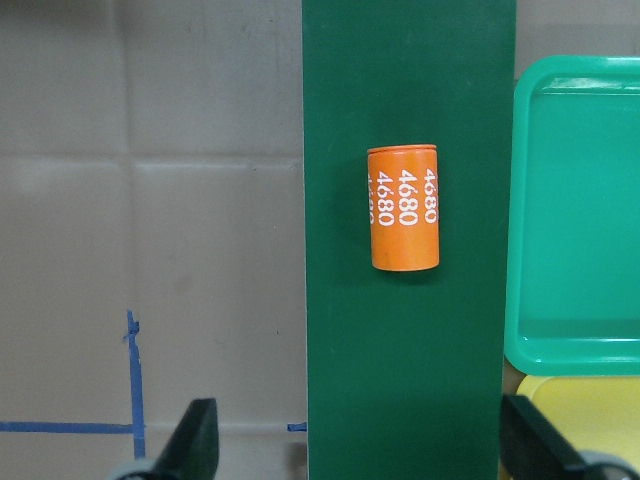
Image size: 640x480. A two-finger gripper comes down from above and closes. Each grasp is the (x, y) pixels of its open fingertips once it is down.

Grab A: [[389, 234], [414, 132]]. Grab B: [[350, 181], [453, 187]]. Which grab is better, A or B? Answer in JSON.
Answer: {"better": "B", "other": "finger_hits_object"}

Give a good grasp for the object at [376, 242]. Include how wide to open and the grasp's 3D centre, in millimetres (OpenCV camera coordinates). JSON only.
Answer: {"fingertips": [[352, 229], [454, 198]], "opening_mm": 75, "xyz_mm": [58, -19, 329]}

